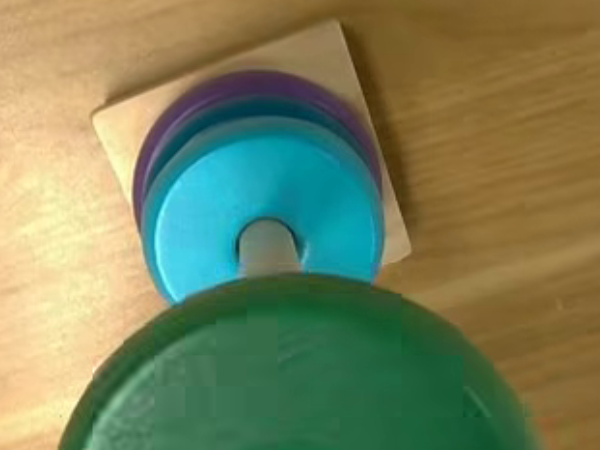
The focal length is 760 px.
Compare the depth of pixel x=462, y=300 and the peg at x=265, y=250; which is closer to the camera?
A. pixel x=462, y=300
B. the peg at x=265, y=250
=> B
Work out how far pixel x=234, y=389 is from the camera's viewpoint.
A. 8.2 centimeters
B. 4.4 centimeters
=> A
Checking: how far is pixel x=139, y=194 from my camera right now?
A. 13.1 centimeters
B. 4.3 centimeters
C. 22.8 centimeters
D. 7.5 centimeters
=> C
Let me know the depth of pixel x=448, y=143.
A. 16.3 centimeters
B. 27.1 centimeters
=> B
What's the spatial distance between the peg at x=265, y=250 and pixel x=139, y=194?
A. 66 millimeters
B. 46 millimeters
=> A
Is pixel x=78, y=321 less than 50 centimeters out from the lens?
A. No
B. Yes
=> B
